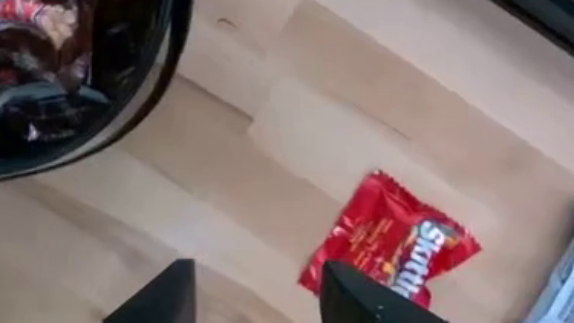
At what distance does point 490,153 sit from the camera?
0.992 ft

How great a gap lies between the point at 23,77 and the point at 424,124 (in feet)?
0.70

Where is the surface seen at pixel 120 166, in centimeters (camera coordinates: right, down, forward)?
(-9.8, 0.2, 28.4)

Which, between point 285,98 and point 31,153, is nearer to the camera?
point 31,153

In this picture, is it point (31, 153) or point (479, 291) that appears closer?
point (31, 153)

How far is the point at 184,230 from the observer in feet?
0.94

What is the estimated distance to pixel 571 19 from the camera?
0.29 metres

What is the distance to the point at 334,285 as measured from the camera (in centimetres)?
9.4

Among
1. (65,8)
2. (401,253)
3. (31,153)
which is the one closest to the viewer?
(31,153)

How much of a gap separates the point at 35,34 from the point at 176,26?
0.07 metres

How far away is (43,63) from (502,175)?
0.828 ft

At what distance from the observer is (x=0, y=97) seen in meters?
0.21

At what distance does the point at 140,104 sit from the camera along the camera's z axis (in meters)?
0.19

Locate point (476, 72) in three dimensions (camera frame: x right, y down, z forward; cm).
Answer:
(10.5, -4.9, 30.0)

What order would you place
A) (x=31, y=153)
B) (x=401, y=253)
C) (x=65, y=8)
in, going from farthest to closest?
(x=401, y=253) → (x=65, y=8) → (x=31, y=153)

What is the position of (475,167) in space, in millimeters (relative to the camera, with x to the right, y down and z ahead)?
(107, 4, 302)

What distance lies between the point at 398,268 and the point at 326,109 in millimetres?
99

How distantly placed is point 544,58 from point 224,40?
0.18m

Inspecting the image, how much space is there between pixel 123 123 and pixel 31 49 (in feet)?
0.20

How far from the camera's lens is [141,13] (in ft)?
0.74

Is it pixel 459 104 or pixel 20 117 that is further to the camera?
pixel 459 104

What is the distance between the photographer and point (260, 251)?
0.959 ft

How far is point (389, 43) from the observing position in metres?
0.30
